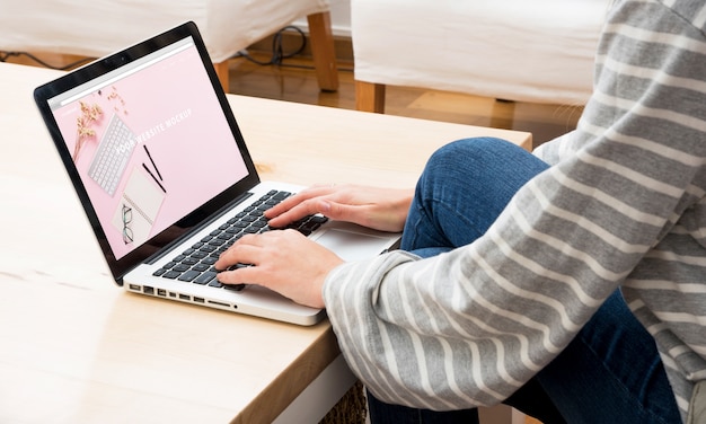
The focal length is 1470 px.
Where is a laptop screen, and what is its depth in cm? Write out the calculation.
Pixel: (147, 142)
Edges: (122, 266), (169, 43)
Size in pixels = sqrt((169 - 122)^2 + (266 - 43)^2) = 228 px
Actual size ≈ 24.9 cm
Depth = focal length * actual size / size in pixels = 1470 * 24.9 / 228 = 160.5 cm
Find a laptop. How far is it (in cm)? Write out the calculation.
Pixel: (173, 175)
Edges: (78, 70), (308, 324)
Size in pixels = sqrt((308 - 78)^2 + (324 - 70)^2) = 343 px
Actual size ≈ 37.1 cm
Depth = focal length * actual size / size in pixels = 1470 * 37.1 / 343 = 159.0 cm
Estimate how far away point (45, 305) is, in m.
1.482
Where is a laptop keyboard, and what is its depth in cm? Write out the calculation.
Pixel: (224, 239)
Edges: (157, 275), (324, 217)
Size in pixels = sqrt((324 - 157)^2 + (275 - 217)^2) = 177 px
Actual size ≈ 19.0 cm
Depth = focal length * actual size / size in pixels = 1470 * 19.0 / 177 = 157.8 cm
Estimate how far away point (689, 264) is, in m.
1.293
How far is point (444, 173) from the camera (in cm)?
159.5
